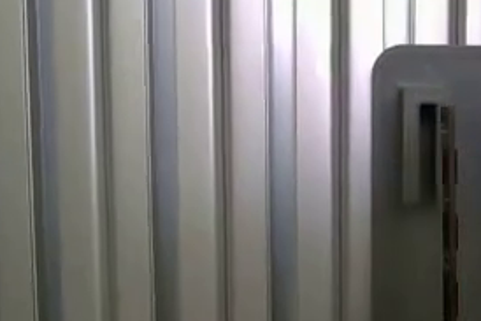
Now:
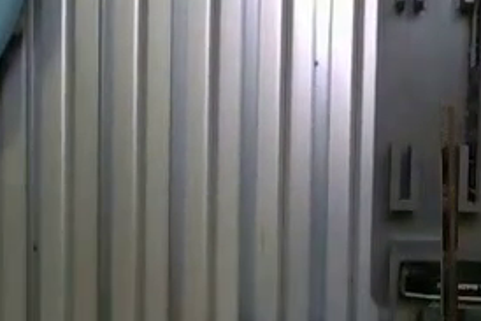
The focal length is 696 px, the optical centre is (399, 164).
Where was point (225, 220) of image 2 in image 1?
out of view
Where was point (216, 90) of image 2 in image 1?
out of view
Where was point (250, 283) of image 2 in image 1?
out of view
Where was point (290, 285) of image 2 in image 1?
out of view
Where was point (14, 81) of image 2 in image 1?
out of view
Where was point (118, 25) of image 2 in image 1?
out of view
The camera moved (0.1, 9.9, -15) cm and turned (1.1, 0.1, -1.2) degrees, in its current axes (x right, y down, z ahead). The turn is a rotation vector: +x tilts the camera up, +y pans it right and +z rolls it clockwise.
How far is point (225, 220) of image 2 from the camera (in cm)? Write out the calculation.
In image 1: out of view, so can't triangulate
Estimated depth ~ 39.0 cm
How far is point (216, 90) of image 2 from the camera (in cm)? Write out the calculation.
In image 1: out of view, so can't triangulate
Estimated depth ~ 38.6 cm
